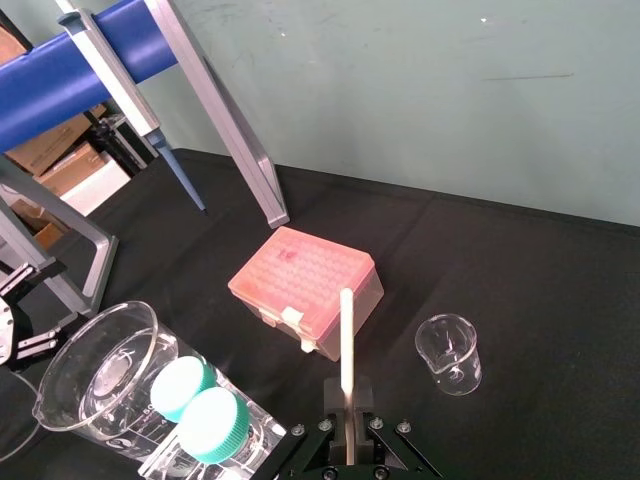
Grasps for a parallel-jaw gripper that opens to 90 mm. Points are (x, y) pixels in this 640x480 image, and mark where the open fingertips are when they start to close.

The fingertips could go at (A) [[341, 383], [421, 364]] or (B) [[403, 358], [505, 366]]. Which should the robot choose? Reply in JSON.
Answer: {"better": "B", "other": "finger_hits_object"}

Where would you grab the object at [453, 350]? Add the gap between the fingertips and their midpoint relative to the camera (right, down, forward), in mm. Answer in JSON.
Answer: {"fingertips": [[410, 370], [495, 348]], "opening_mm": 60, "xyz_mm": [90, 79, 275]}

